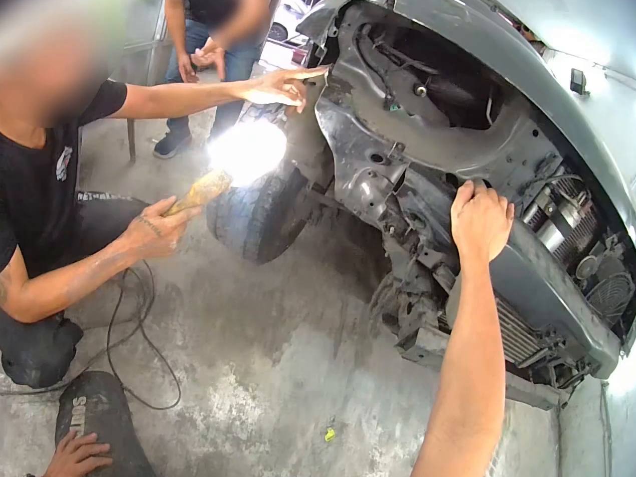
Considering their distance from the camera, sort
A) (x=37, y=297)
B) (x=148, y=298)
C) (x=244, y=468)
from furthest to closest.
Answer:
(x=148, y=298), (x=244, y=468), (x=37, y=297)

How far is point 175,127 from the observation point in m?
1.441

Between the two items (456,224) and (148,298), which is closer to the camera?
(456,224)

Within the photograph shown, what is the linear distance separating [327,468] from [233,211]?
32.77 inches

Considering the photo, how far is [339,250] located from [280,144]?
2.626 ft

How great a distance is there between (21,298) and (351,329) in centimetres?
111.2

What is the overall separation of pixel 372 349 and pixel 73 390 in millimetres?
1050

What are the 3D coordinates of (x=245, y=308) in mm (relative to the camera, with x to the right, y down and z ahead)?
(-248, 243, 1031)

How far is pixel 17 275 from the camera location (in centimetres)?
30.1

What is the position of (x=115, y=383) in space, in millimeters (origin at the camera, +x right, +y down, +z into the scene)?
(-407, 305, 484)

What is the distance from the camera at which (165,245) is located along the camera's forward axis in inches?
18.30

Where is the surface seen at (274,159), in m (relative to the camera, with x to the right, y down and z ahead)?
(-0.106, -0.203, 0.765)

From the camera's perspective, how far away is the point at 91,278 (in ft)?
1.345

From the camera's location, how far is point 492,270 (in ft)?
1.886

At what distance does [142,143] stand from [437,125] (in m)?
1.498

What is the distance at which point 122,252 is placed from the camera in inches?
17.19

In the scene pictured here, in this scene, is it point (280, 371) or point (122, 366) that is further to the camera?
point (280, 371)

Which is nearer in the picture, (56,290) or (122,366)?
(56,290)

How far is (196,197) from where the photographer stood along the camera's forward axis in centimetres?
50.2

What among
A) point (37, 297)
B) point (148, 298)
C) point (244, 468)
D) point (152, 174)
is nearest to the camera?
point (37, 297)

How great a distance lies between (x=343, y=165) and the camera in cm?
62.8

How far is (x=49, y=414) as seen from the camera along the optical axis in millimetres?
461

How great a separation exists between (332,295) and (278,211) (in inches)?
20.88
